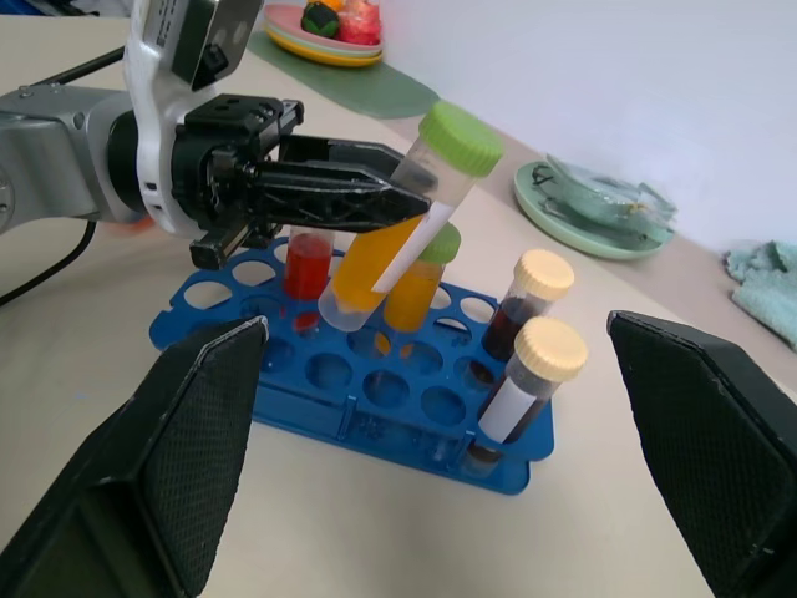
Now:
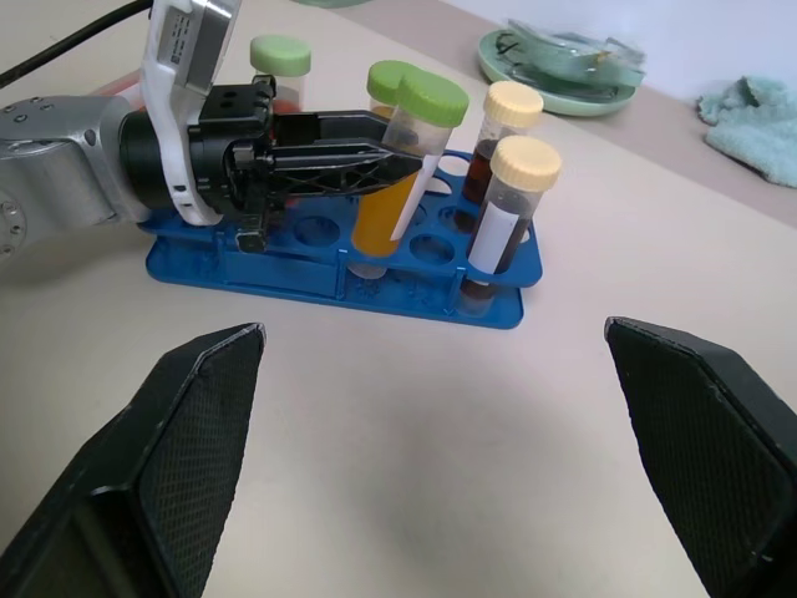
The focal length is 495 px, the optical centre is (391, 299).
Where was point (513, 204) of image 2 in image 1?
[532, 387]
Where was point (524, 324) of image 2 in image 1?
[528, 492]
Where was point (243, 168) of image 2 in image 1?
moved
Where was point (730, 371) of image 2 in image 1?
on the gripper
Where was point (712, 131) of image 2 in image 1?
[739, 290]
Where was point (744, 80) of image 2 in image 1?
[773, 244]
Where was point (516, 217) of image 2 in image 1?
[533, 398]
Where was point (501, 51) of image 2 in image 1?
[536, 182]
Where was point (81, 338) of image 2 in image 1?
[71, 449]
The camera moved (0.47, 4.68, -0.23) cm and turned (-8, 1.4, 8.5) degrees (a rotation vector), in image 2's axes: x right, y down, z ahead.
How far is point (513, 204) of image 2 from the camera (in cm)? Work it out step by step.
Match in image 1: (532, 387)
Lens distortion: small
Corrected for the turn = (532, 387) rotated by (8, -1.4, -8.5) degrees = (524, 296)
Shift in y = 296 - 204 = 92 px
Pixels from centre = 296 - 299 = -3 px
Depth = (focal length · move down - pixels from centre · move ahead) / shift = (495 · 4.68 - (-3) · (-0.23)) / 92 = (2316.6 - 0.69) / 92 = 2315.91 / 92 = 25.2 cm
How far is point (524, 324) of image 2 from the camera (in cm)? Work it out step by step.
Match in image 1: (528, 492)
Lens distortion: small
Corrected for the turn = (528, 492) rotated by (8, -1.4, -8.5) degrees = (531, 395)
Shift in y = 395 - 324 = 71 px
Pixels from centre = 395 - 299 = 96 px
Depth = (focal length · move down - pixels from centre · move ahead) / shift = (495 · 4.68 - 96 · (-0.23)) / 71 = (2316.6 - (-22.08)) / 71 = 2338.68 / 71 = 32.9 cm
